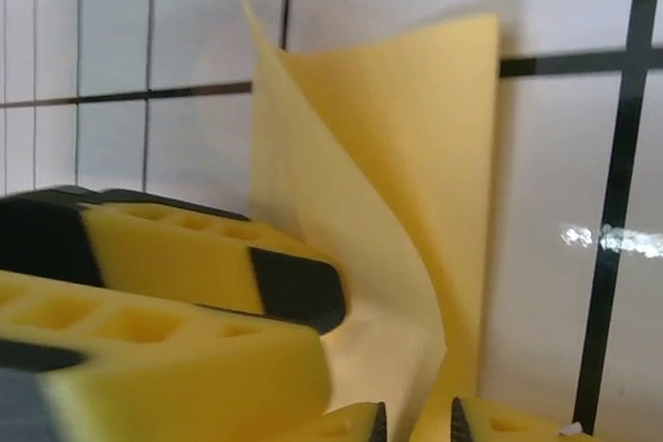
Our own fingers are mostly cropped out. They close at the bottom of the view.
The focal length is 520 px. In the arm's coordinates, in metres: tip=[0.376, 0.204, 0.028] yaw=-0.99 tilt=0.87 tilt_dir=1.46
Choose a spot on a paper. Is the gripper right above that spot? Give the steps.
Paper: pixel (396, 152)
Where the gripper would land: (470, 410)
Gap right in the image ≈ -0.016 m
Gap up in the image ≈ 0.054 m
Image right, in the arm's axes = (cos(yaw), sin(yaw)) = (cos(-0.99), sin(-0.99)) = (0.549, -0.836)
Image up, in the arm's axes = (-sin(yaw), cos(yaw)) = (0.836, 0.549)
Move = gap right × image right + gap up × image up = -0.016 × (0.549, -0.836) + 0.054 × (0.836, 0.549) = (0.036, 0.043) m
Goal = tip + move = (0.376, 0.204) + (0.036, 0.043) = (0.412, 0.247) m
Length of the move = √(0.036² + 0.043²) = 0.056 m
Lined up (within 0.02 m)? 0.056 ≥ 0.02, so no
